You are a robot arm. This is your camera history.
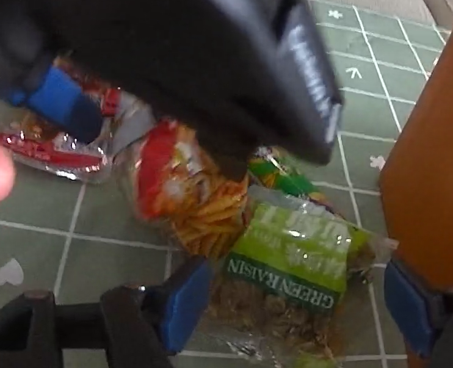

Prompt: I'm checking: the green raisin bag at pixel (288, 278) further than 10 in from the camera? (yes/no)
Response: No

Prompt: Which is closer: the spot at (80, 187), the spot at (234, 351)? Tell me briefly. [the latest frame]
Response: The spot at (234, 351) is in front.

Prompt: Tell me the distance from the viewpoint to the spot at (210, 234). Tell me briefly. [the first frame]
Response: It's roughly 6.8 in from the lens.

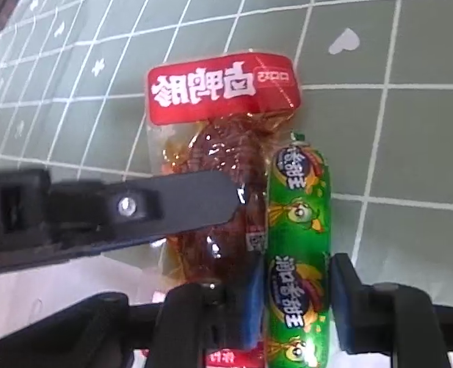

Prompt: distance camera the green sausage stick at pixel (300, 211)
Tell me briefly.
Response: Maybe 5.2 in.

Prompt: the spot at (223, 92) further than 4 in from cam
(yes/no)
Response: Yes

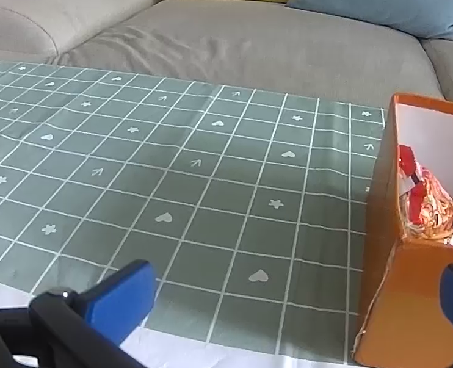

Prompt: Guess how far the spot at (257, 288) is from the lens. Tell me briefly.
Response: Its depth is about 13.5 in.

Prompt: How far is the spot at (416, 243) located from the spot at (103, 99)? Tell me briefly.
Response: They're about 19.7 in apart.

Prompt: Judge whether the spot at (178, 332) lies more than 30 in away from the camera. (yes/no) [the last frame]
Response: No

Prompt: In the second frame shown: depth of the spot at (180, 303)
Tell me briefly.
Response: Estimated at 3.4 in.

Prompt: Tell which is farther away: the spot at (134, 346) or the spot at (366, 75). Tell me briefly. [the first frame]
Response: The spot at (366, 75) is more distant.

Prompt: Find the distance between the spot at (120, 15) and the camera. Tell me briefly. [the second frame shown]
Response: The depth is 12.7 in.

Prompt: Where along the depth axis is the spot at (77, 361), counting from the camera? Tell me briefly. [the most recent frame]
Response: I'd say 2.7 in.

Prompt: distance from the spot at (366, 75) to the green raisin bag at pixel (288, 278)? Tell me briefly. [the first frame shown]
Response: 8.8 in

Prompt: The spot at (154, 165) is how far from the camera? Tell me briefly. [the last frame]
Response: The camera is 18.9 in from the spot at (154, 165).

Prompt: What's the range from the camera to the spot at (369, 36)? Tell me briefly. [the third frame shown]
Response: 35.9 in.

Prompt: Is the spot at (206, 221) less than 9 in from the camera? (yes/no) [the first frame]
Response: Yes

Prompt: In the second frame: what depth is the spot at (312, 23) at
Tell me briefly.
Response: It's 8.4 in away.

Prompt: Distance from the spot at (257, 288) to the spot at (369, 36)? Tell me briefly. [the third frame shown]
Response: I get 29.5 in.

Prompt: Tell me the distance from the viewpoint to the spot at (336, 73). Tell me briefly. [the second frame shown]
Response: Around 7.6 in.

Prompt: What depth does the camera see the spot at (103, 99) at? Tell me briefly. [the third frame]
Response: Estimated at 24.1 in.

